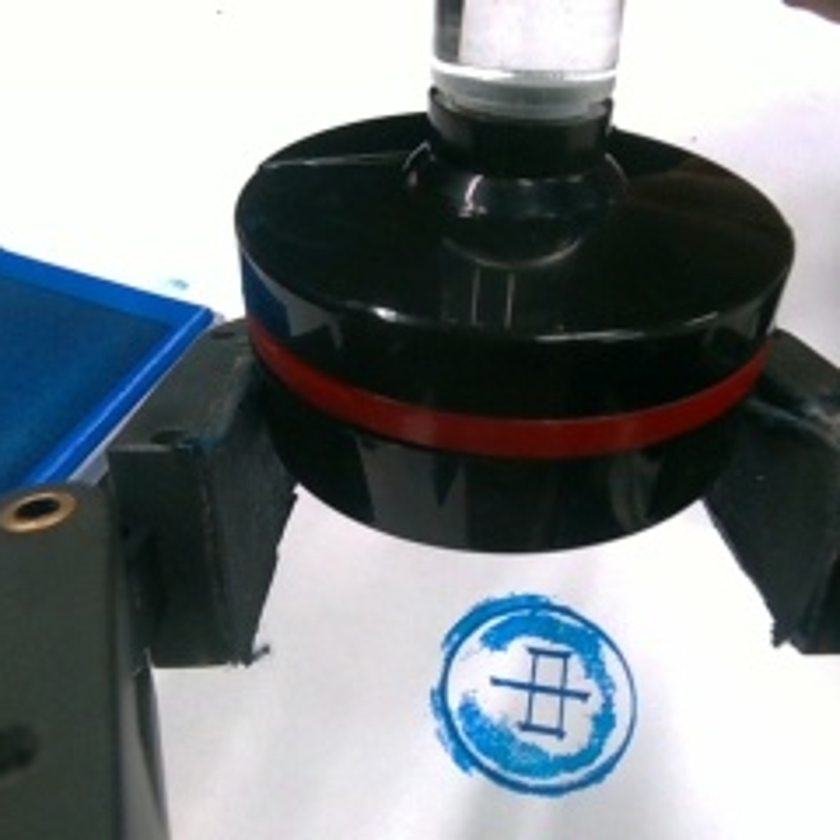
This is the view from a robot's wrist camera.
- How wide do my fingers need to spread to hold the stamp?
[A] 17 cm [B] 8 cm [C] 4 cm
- [C]
